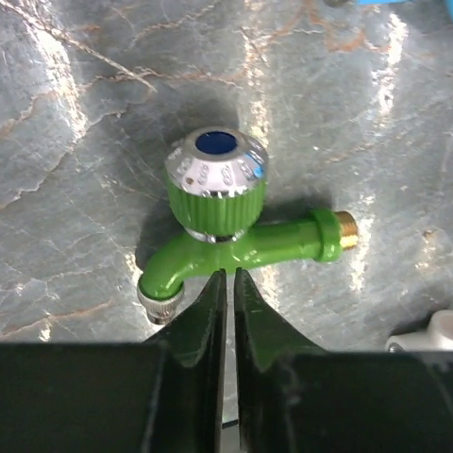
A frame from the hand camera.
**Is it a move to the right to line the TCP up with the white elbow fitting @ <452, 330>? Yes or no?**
Yes

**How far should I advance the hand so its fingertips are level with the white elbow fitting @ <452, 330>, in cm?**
Approx. 3.4 cm

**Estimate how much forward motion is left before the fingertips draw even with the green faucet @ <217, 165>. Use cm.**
Approx. 1.7 cm

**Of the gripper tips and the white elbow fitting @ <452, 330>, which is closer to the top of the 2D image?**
The gripper tips

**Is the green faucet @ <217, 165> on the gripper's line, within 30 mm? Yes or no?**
No

